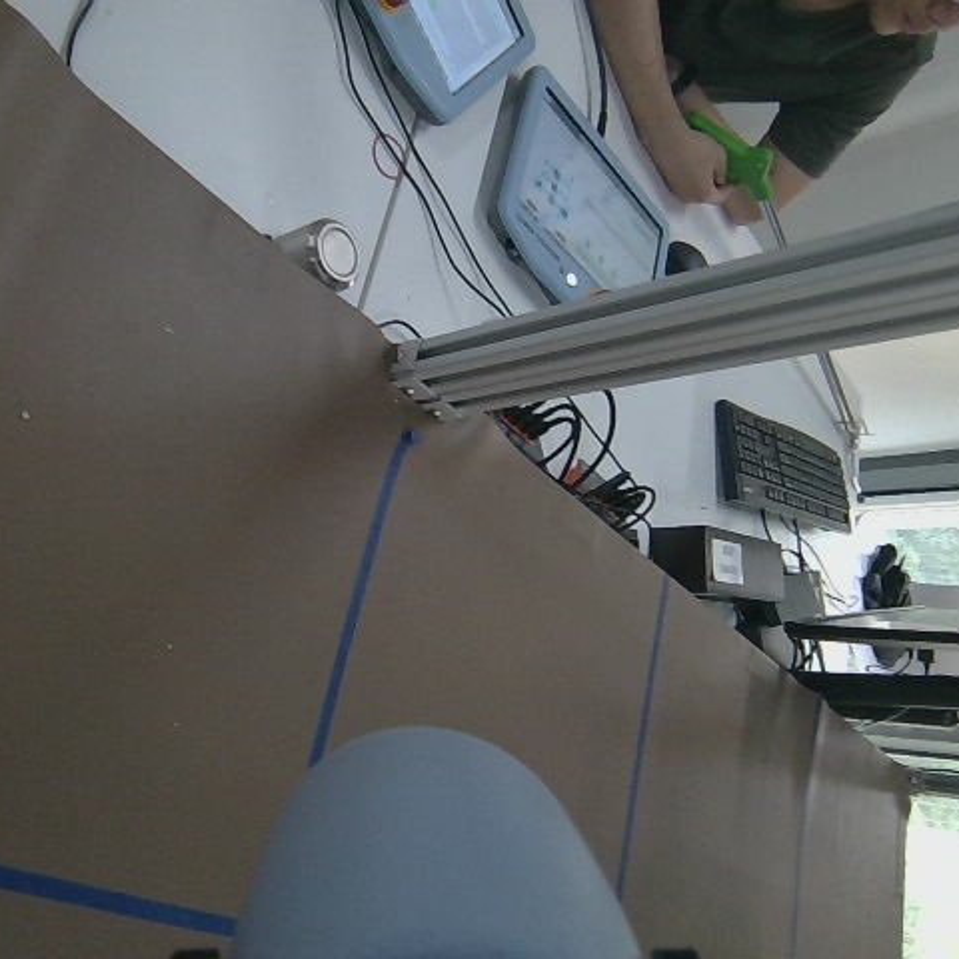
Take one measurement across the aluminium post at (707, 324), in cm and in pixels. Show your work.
True span ~ 5.9 cm
Endpoints: (694, 272), (719, 369)
Apparent span = sqrt((719 - 694)**2 + (369 - 272)**2) = 100 px
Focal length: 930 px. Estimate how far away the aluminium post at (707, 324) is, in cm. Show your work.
Distance from the camera = focal length * true span / apparent span = 930 * 5.9 / 100 = 54.9 cm
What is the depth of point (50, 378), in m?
0.496
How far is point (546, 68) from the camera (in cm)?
102.4
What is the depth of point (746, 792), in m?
1.027
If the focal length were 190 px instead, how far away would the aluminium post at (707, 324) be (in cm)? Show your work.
Distance from the camera = focal length * true span / apparent span = 190 * 5.9 / 100 = 11.2 cm
